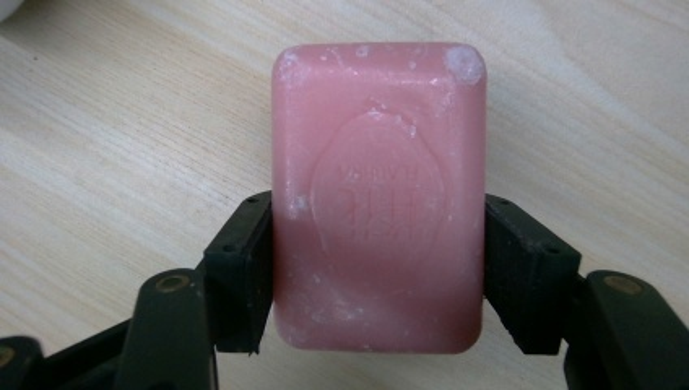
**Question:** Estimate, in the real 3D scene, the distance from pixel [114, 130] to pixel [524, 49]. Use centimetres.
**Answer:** around 15.4 cm

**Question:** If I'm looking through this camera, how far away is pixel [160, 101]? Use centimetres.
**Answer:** around 13.5 cm

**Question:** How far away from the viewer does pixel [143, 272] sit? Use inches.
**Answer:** around 5.6 in

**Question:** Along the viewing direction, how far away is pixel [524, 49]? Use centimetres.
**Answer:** around 11.9 cm

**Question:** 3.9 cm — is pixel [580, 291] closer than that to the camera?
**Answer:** no

